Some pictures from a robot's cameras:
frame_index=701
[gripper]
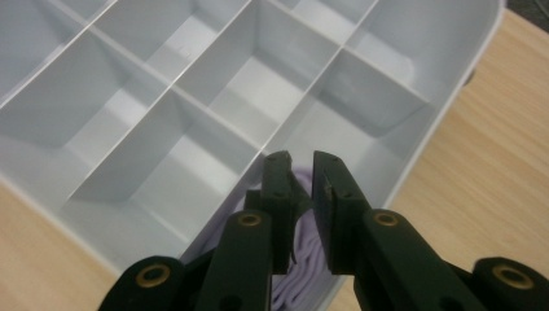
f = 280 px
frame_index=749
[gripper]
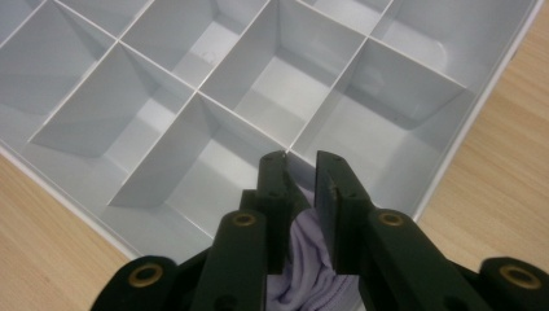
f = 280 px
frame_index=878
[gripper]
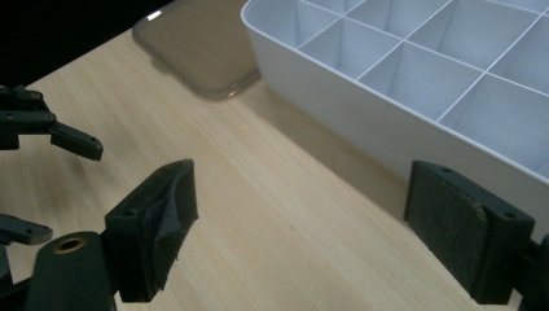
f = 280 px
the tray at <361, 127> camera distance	19.8 centimeters
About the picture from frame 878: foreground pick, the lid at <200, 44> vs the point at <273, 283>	The point at <273, 283>
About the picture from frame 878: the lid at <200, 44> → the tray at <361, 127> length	25.0 centimeters
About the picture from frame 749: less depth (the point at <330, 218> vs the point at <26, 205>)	The point at <330, 218>
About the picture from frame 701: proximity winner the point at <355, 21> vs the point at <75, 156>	The point at <75, 156>
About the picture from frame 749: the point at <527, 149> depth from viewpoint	18.8 centimeters
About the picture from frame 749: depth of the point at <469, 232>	17.9 centimeters
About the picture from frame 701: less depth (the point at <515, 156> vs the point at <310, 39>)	The point at <310, 39>
